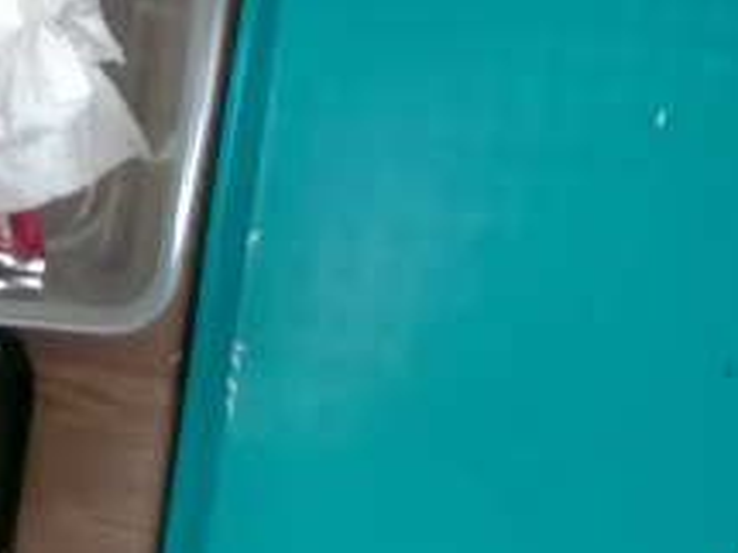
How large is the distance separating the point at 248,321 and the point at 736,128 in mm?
205

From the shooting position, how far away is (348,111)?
424mm

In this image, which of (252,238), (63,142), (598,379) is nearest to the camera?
(63,142)

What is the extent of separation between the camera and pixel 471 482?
1.437ft

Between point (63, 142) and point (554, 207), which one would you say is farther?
point (554, 207)

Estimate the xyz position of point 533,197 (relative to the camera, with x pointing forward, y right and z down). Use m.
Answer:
(0.439, 0.061, -0.031)

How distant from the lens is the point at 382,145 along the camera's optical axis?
427mm

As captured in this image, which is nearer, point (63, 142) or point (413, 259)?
point (63, 142)

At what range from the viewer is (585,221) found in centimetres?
44.4

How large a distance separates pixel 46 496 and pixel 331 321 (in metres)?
0.12

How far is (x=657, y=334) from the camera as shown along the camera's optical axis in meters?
0.45

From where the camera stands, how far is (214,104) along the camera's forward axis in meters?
0.41

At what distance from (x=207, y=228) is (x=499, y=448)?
0.455ft

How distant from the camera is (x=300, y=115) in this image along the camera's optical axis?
420 mm

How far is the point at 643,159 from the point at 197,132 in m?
0.20

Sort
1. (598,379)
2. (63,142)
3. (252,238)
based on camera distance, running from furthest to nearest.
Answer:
(598,379)
(252,238)
(63,142)

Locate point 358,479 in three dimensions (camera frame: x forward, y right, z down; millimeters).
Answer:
(429, -6, 75)

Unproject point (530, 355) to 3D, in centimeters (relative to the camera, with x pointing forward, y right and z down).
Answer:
(44.1, 5.9, 2.9)

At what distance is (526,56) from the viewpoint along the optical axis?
0.44 meters

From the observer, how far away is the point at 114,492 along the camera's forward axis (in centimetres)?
41.3

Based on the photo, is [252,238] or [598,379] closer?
[252,238]

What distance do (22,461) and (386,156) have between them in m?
0.18

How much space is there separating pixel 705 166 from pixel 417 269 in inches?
4.77
